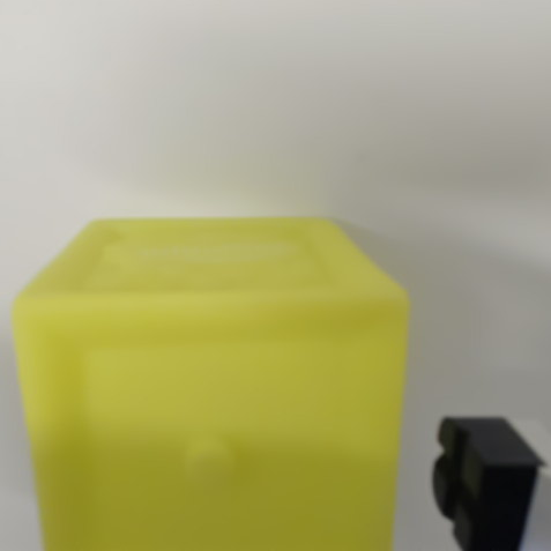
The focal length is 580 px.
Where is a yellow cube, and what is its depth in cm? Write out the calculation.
Location: (211, 363)
Endpoints: (22, 384), (402, 384)
Apparent size = 402 - 22 = 380 px
True size ≈ 5.2 cm
Depth = focal length · true size / apparent size = 580 · 5.2 / 380 = 7.9 cm
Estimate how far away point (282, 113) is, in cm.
12.3
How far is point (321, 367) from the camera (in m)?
0.081
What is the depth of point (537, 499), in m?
0.089
